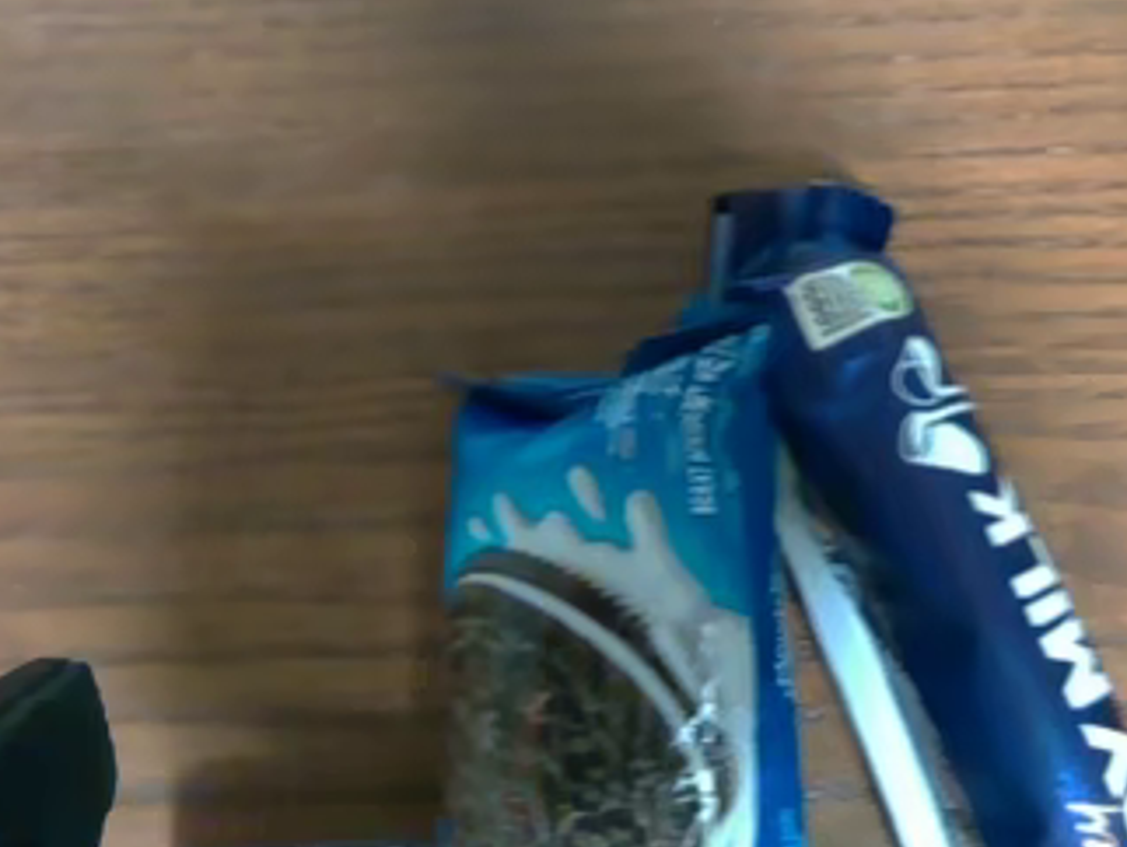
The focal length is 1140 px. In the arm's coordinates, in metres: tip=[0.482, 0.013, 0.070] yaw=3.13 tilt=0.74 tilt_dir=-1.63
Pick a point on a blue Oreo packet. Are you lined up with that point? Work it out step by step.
Blue Oreo packet: at (614, 673)
Spot straight below the gripper: (601, 705)
Error right in the image: about 0.001 m
Error up in the image: about 0.003 m
Image right, in the arm's axes = (cos(yaw), sin(yaw)) = (cos(3.13), sin(3.13)) = (-1.000, 0.012)
Image up, in the arm's axes = (-sin(yaw), cos(yaw)) = (-0.012, -1.000)
Move = error right * image right + error up * image up = 0.001 * (-1.000, 0.012) + 0.003 * (-0.012, -1.000) = (-0.001, -0.003) m
Target = tip + move = (0.482, 0.013) + (-0.001, -0.003) = (0.481, 0.010) m
Distance to move = sqrt((-0.001)^2 + (-0.003)^2) = 0.003 m
Lined up (within 0.02 m)? 0.003 < 0.02, so yes
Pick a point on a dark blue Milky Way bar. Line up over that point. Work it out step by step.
Dark blue Milky Way bar: at (964, 607)
Spot straight below the gripper: (601, 705)
Error right in the image: about 0.048 m
Error up in the image: about 0.012 m
Image right, in the arm's axes = (cos(yaw), sin(yaw)) = (cos(3.13), sin(3.13)) = (-1.000, 0.012)
Image up, in the arm's axes = (-sin(yaw), cos(yaw)) = (-0.012, -1.000)
Move = error right * image right + error up * image up = 0.048 * (-1.000, 0.012) + 0.012 * (-0.012, -1.000) = (-0.048, -0.011) m
Target = tip + move = (0.482, 0.013) + (-0.048, -0.011) = (0.434, 0.002) m
Distance to move = sqrt((-0.048)^2 + (-0.011)^2) = 0.049 m
Already lined up (within 0.02 m)? 0.049 >= 0.02, so no
